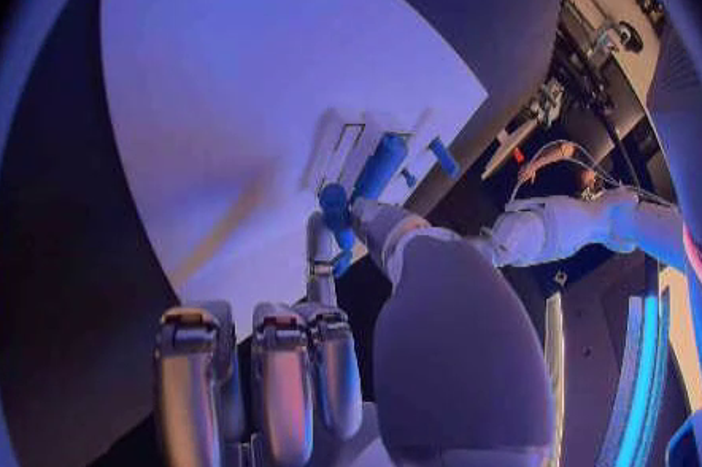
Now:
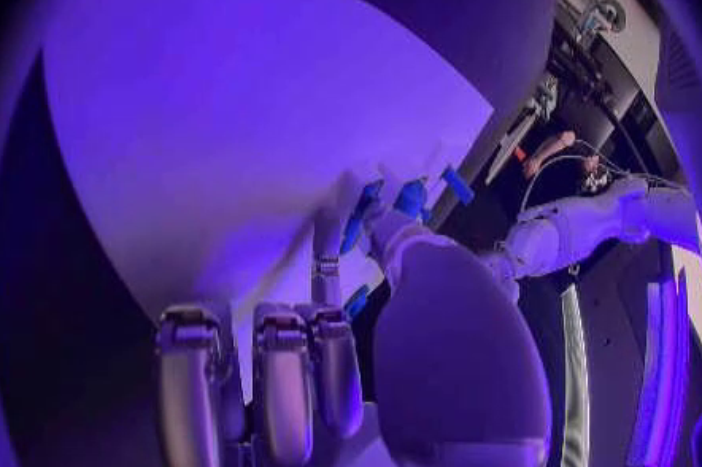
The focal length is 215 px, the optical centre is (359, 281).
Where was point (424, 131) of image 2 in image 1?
[412, 92]
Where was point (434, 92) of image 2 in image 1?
[422, 56]
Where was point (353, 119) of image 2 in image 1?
[340, 62]
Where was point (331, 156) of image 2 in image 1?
[318, 91]
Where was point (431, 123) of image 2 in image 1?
[419, 86]
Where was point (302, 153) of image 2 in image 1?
[292, 81]
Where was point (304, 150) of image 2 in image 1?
[293, 79]
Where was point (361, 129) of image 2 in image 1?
[347, 72]
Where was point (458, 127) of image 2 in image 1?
[448, 100]
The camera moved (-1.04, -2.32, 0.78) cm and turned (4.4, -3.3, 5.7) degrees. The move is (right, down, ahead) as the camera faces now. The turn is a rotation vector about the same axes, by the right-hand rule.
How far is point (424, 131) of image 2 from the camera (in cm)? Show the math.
In image 1: (412, 92)
Lens distortion: too large to triangulate
Depth by eye ≈ 14.4 cm
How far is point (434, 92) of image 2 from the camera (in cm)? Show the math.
In image 1: (422, 56)
Lens distortion: too large to triangulate
Depth by eye ≈ 11.6 cm
